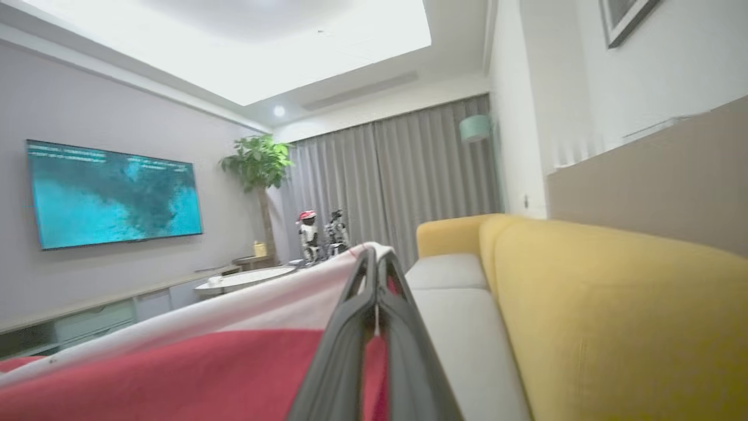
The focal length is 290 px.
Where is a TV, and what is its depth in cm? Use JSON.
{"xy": [113, 196], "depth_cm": 213.7}
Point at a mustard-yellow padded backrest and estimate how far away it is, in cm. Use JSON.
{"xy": [624, 302], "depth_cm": 37.0}
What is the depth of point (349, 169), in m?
4.00
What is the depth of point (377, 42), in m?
2.59
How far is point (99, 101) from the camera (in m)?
2.15
